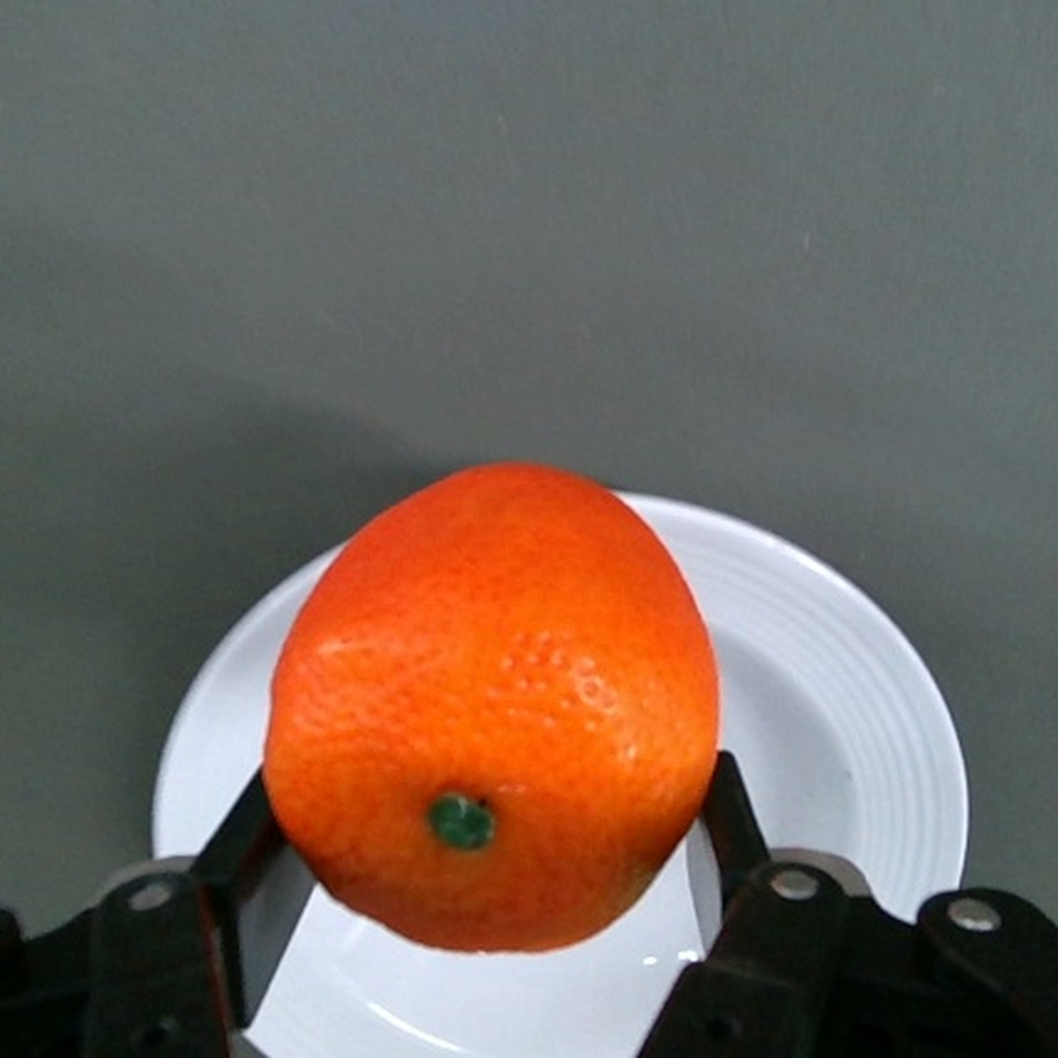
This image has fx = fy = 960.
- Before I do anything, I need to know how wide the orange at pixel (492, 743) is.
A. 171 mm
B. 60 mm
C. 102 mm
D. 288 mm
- B
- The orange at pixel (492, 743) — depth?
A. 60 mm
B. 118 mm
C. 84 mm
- B
